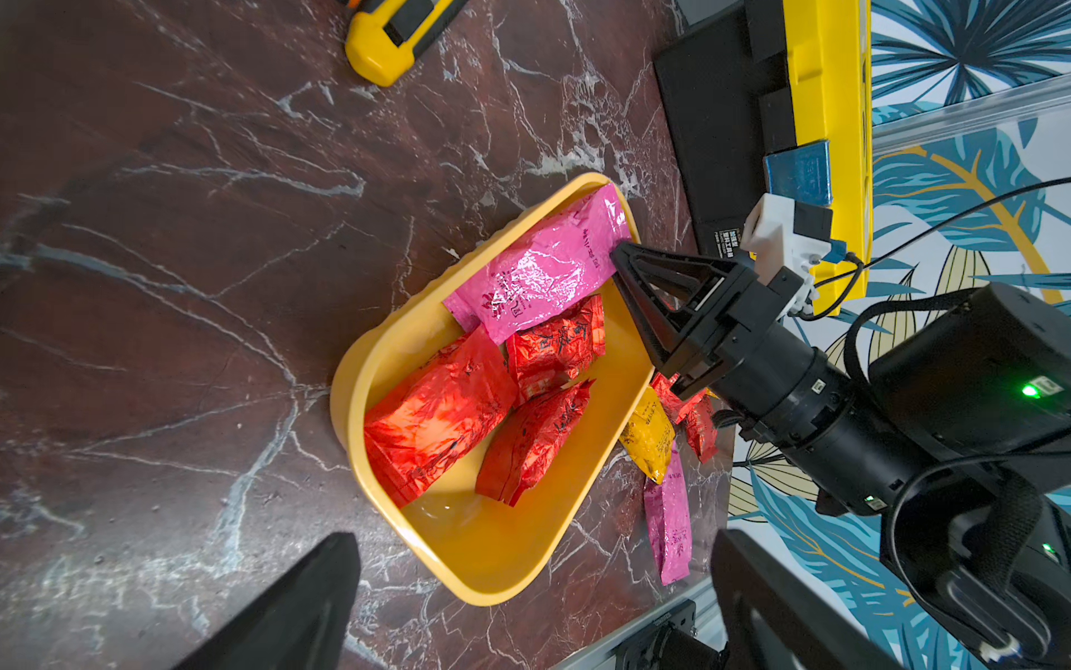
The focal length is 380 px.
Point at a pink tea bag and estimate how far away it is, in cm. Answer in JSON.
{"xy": [555, 263], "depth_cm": 25.2}
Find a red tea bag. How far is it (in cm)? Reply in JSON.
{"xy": [452, 401], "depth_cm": 21.7}
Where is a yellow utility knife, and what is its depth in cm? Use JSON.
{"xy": [396, 29], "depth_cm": 20.0}
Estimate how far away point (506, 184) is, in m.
0.282
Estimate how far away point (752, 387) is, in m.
0.220
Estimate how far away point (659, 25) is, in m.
0.443
